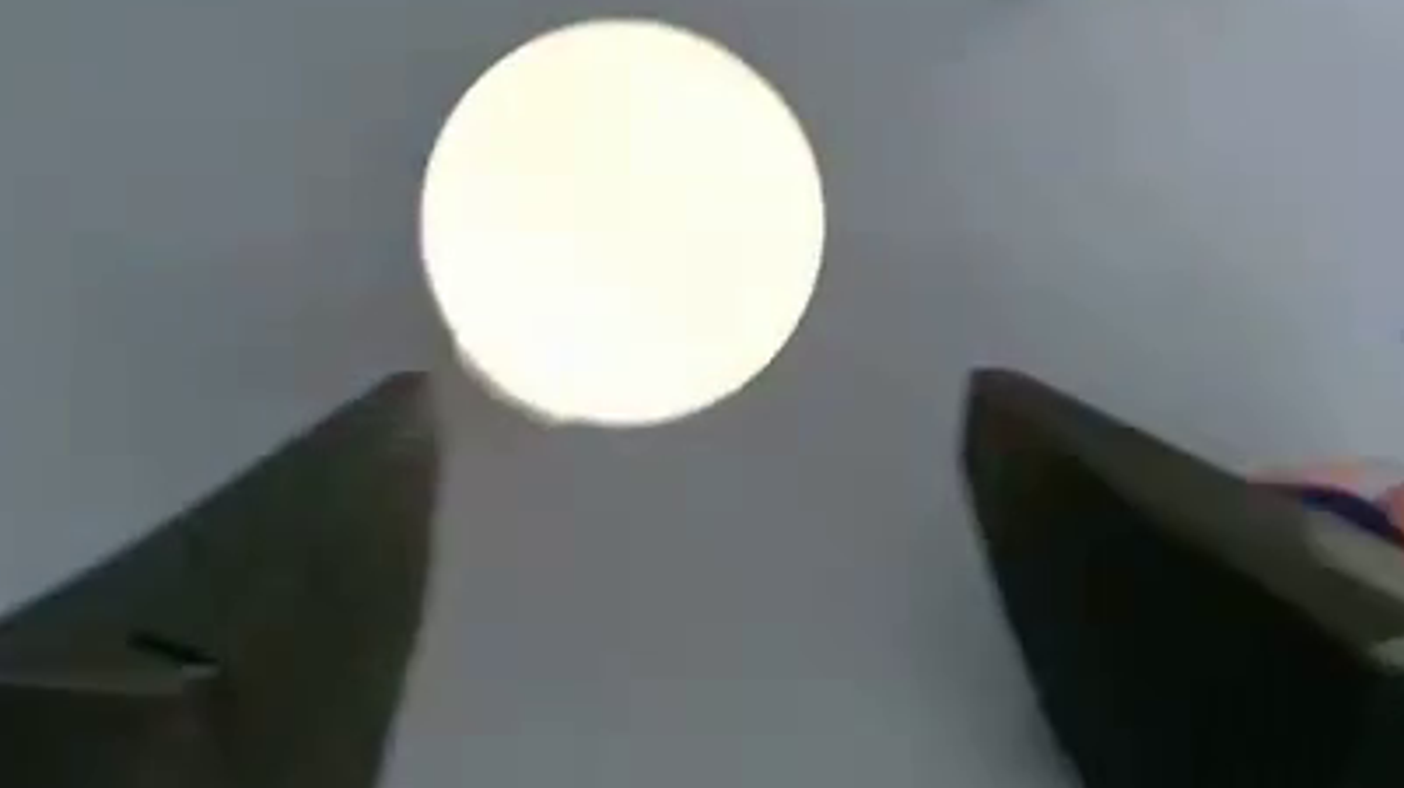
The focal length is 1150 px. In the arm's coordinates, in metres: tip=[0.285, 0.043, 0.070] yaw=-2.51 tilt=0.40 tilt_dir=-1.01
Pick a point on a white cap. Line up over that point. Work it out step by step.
White cap: at (628, 218)
Where the gripper would land: (714, 417)
Offset right in the image ≈ -0.009 m
Offset up in the image ≈ 0.021 m
Image right, in the arm's axes = (cos(yaw), sin(yaw)) = (cos(-2.51), sin(-2.51)) = (-0.807, -0.590)
Image up, in the arm's axes = (-sin(yaw), cos(yaw)) = (0.590, -0.807)
Move = offset right × image right + offset up × image up = -0.009 × (-0.807, -0.590) + 0.021 × (0.590, -0.807) = (0.020, -0.012) m
New position = tip + move = (0.285, 0.043) + (0.020, -0.012) = (0.305, 0.031) m
Distance to move = √(0.020² + (-0.012)²) = 0.023 m
Lined up already (within 0.02 m)? 0.023 ≥ 0.02, so no
